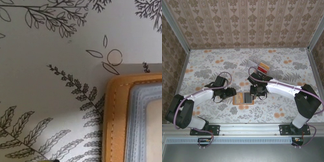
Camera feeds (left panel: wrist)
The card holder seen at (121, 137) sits 111 mm from the camera.
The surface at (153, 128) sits 112 mm from the camera.
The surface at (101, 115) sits 113 mm from the camera.
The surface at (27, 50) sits 95 mm from the camera.
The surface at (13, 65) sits 95 mm from the camera.
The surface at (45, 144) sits 106 mm from the camera.
